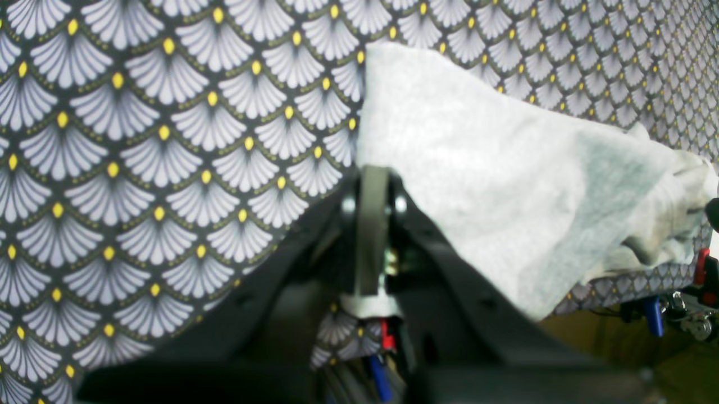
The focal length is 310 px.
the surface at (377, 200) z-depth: 10.1 centimetres
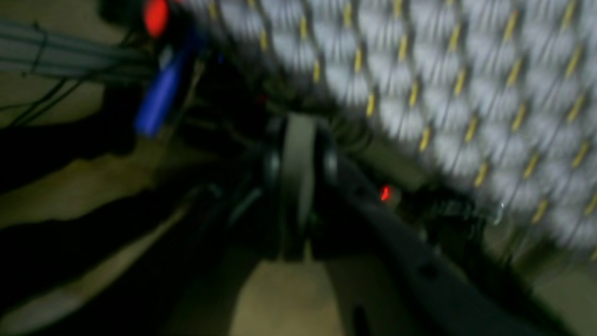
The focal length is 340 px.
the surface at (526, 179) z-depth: 20.0 centimetres
